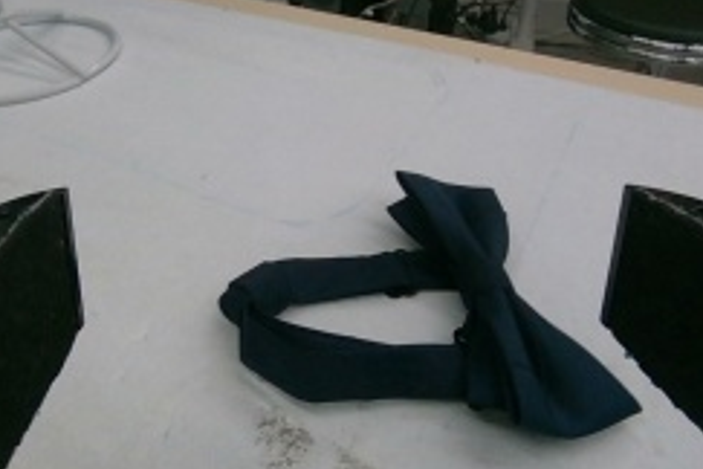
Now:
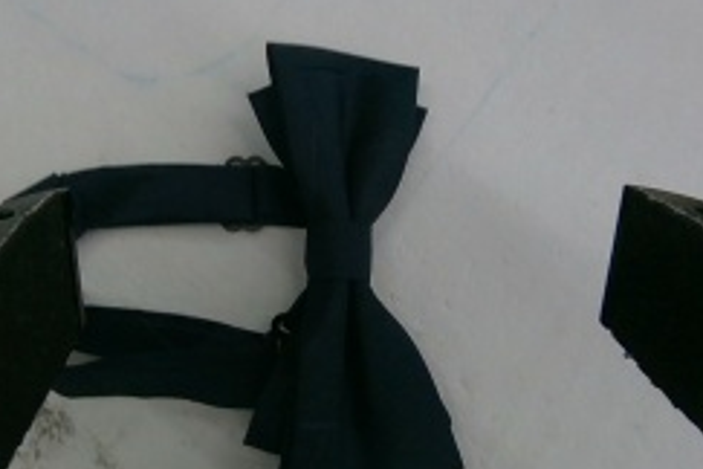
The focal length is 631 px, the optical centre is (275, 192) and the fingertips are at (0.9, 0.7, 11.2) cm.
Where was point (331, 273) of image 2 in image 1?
[490, 282]
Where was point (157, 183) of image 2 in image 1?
[328, 270]
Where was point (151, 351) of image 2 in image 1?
[367, 366]
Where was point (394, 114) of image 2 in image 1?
[491, 207]
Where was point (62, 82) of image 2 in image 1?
[239, 230]
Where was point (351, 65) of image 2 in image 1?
[451, 187]
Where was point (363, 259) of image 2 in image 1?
[505, 279]
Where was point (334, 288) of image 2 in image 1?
[495, 291]
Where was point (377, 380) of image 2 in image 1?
[551, 351]
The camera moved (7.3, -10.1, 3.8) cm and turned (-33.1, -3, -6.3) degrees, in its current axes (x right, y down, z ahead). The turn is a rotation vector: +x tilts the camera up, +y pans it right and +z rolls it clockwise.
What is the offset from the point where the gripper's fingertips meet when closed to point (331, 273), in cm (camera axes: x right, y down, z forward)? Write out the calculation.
Match in image 1: (490, 282)
Lens distortion: small
With the camera's turn undone = (490, 282) rotated by (33.1, 3, 6.3) degrees = (557, -74)
Parallax in y = -74 - 273 = -347 px
Pixels from centre = -74 - 192 = -266 px
Depth = (focal length · move down - pixels from centre · move ahead) / parallax = (631 · (-10.1) - (-266) · 3.8) / (-347) = (-6373.1 - (-1010.8)) / (-347) = -5362.3 / (-347) = 15.5 cm
Right of the camera = (x - centre x) · depth / focal length = (331 - 275) · 15.5 / 631 = 1.4 cm
Down from the camera = (y - centre y) · depth / focal length = (273 - 192) · 15.5 / 631 = 2.0 cm
From the fingertips = (right, down, depth) - fingertips = (1.4, 2.0, 15.5) - (0.9, 0.7, 11.2) = (0.5, 1.3, 4.3) cm
Between the fingers? no
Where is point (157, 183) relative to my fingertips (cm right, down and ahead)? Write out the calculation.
Match in image 1: (328, 270)
Lens distortion: small
With the camera's turn undone = (328, 270) rotated by (33.1, 3, 6.3) degrees = (382, -108)
Parallax in y = -108 - 183 = -291 px
Pixels from centre = -108 - 192 = -300 px
Depth = (focal length · move down - pixels from centre · move ahead) / parallax = (631 · (-10.1) - (-300) · 3.8) / (-291) = (-6373.1 - (-1140)) / (-291) = -5233.1 / (-291) = 18.0 cm
Right of the camera = (x - centre x) · depth / focal length = (157 - 275) · 18.0 / 631 = -3.4 cm
Down from the camera = (y - centre y) · depth / focal length = (183 - 192) · 18.0 / 631 = -0.3 cm
From the fingertips = (right, down, depth) - fingertips = (-3.4, -0.3, 18.0) - (0.9, 0.7, 11.2) = (-4.3, -1.0, 6.8) cm
Between the fingers? no
